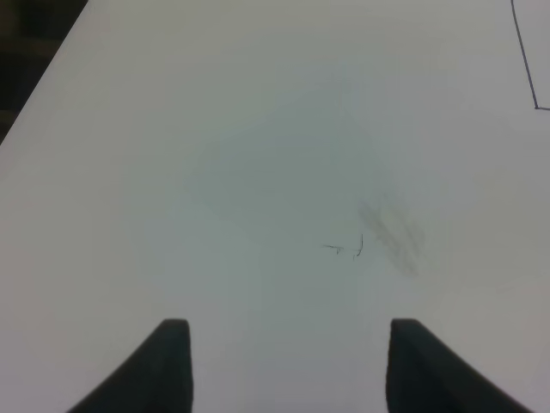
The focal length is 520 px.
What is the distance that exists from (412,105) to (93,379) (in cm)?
34.3

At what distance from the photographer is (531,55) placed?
0.52 metres

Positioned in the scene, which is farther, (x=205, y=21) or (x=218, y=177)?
(x=205, y=21)

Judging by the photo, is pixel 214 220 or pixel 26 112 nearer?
pixel 214 220

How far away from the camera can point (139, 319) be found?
357 mm

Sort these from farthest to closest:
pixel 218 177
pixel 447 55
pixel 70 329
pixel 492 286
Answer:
1. pixel 447 55
2. pixel 218 177
3. pixel 492 286
4. pixel 70 329

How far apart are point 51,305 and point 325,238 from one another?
19.9 cm

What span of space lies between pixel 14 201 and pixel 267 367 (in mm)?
232

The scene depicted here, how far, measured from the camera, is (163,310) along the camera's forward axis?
0.36m

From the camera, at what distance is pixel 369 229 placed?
403mm

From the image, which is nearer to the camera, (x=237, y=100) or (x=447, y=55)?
(x=237, y=100)

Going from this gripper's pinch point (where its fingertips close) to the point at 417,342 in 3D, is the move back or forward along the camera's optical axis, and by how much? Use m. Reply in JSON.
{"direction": "back", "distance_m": 0.018}

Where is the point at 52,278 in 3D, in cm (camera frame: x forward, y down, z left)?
(37.1, 4.8, 16.0)

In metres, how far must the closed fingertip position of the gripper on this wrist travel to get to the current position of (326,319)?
0.24

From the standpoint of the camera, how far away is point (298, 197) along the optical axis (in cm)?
41.6

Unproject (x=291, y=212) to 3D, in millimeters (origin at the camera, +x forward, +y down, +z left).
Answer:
(408, 2, -9)

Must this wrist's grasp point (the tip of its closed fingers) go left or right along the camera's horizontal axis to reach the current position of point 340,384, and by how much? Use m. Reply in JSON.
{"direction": "right", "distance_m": 0.036}

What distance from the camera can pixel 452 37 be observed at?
52.6 centimetres

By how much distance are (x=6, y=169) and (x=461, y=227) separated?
36.1 cm

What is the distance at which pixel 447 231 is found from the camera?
0.41m

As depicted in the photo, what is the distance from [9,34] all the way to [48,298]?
0.73m

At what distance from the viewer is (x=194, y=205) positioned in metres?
0.41

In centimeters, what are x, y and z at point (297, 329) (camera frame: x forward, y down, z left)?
(35.8, 8.2, -1.2)

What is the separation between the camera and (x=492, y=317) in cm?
36.8

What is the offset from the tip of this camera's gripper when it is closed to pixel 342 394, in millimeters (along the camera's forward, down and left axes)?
(212, 88, -37)

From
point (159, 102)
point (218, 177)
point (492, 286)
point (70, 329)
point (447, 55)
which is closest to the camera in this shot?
point (70, 329)

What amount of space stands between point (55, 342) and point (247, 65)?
29.2 cm
